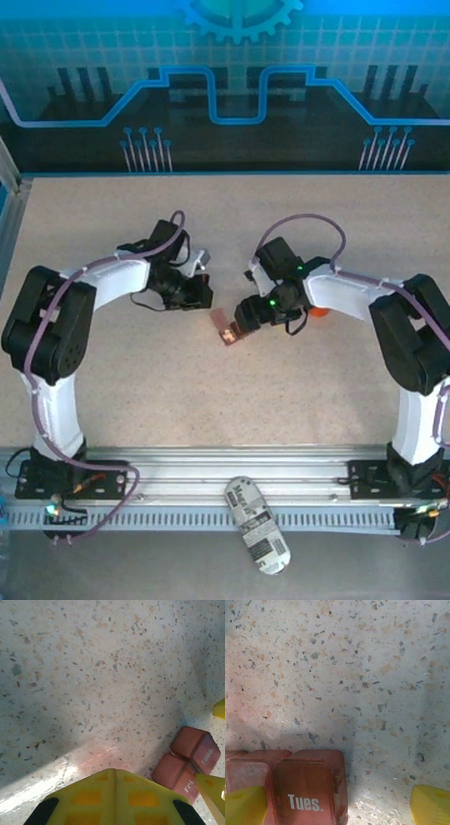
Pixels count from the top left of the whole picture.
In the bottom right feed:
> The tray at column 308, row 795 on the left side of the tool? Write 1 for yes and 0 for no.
1
